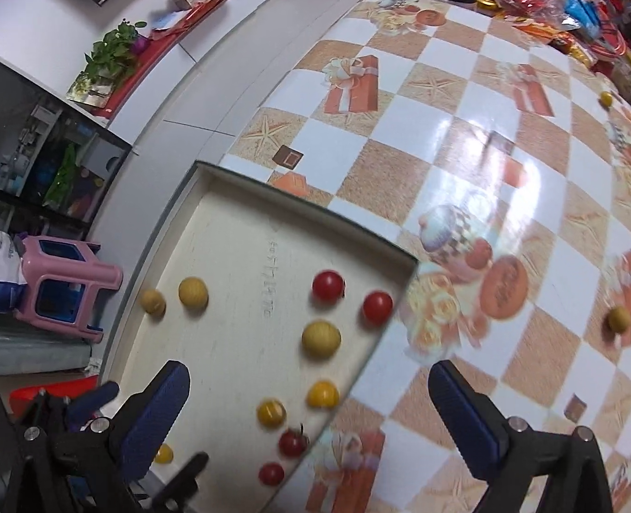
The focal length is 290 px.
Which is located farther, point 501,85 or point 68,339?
point 68,339

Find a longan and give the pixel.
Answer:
(619, 319)

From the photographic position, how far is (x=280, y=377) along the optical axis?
20.7cm

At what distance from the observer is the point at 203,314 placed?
234mm

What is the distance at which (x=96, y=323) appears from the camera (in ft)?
3.346

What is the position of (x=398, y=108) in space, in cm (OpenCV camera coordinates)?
(8.0, -14.5, 24.4)

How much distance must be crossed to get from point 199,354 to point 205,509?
17.7cm

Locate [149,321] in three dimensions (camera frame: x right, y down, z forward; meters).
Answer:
(-0.168, 0.062, 0.249)

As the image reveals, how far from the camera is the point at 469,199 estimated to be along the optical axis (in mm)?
208

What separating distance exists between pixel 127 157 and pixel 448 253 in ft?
4.879

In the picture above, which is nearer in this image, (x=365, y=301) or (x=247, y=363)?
(x=365, y=301)

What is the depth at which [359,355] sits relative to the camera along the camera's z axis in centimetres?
20.0

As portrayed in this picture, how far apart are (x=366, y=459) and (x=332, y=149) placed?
0.265 metres

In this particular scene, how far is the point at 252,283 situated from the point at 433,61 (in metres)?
0.308

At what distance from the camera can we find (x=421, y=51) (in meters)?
0.256

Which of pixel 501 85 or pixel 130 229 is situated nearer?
pixel 501 85

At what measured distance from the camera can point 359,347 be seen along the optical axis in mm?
201

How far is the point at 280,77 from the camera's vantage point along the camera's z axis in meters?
1.047

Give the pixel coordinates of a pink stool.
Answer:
(65, 285)
